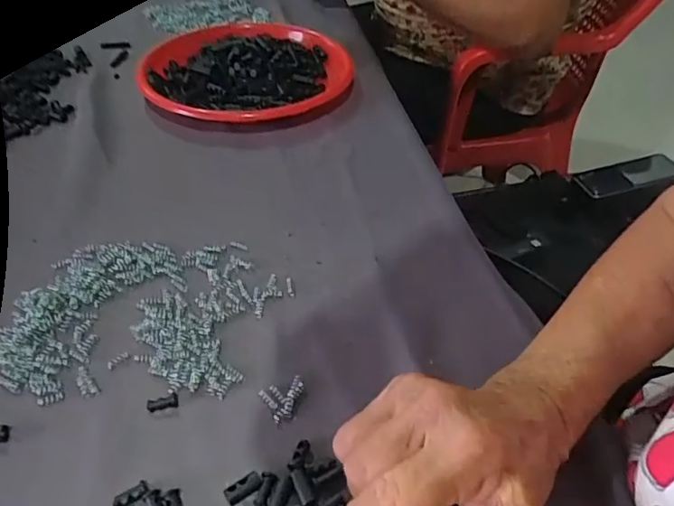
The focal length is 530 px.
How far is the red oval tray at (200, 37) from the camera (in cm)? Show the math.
Opposite edges: (136, 74), (355, 74)
Actual size ≈ 24.0 cm
Size in the image = 355 - 136 = 219 px
Distance from the camera = focal length × actual size / size in the image = 530 × 24.0 / 219 = 58.1 cm
